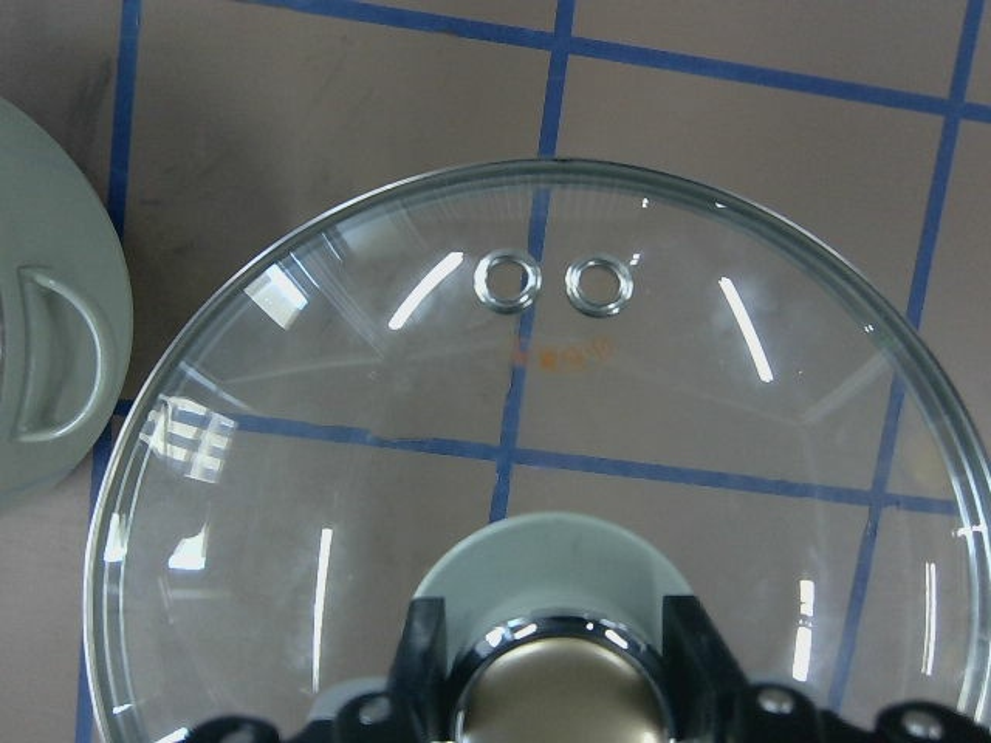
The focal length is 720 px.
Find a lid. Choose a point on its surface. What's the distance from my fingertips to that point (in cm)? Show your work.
Where the fingertips would meet: at (553, 635), depth ≈ 16.0 cm
Lid: at (64, 271), depth ≈ 31.3 cm
Ahead = object depth - fingertip depth = 31.3 - 16.0 = 15.3 cm
Right of the fingertips ≈ -20.4 cm
Down from the fingertips ≈ -10.2 cm
Straight-line distance = √(ahead² + right² + down²) = √(15.3² + (-20.4)² + (-10.2)²) = 27.5 cm
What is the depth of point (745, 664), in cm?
41.1
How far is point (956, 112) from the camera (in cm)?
41.5
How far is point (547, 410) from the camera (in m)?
0.42
